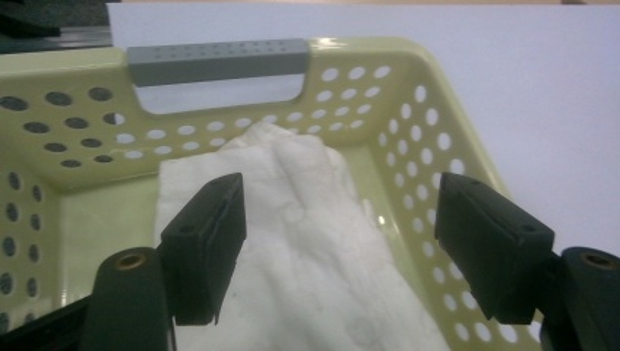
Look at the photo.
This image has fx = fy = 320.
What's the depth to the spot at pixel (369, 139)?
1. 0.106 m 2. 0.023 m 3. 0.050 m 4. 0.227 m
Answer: 4
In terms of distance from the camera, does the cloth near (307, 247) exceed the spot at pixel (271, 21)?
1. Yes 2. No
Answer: 2
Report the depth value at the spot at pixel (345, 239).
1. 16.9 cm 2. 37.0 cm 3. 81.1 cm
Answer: 1
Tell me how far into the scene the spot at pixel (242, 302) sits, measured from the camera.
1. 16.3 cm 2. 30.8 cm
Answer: 1
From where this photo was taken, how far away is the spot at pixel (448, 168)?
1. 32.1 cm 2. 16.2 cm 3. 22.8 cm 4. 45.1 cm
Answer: 2
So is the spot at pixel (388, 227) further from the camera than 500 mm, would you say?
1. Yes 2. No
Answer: 2
